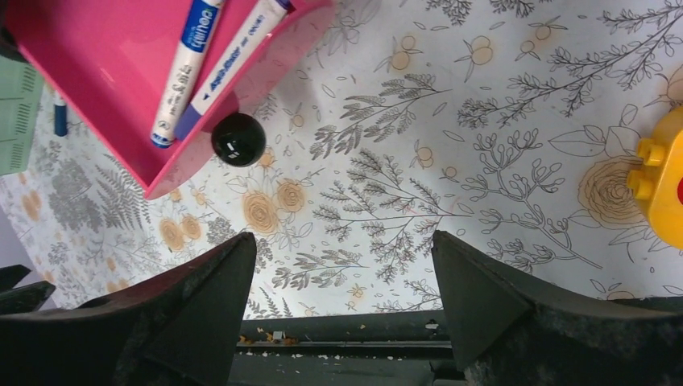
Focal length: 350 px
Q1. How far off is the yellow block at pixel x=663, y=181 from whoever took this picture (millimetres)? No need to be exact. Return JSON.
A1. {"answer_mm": 147}

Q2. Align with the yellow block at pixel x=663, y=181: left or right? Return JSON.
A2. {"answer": "right"}

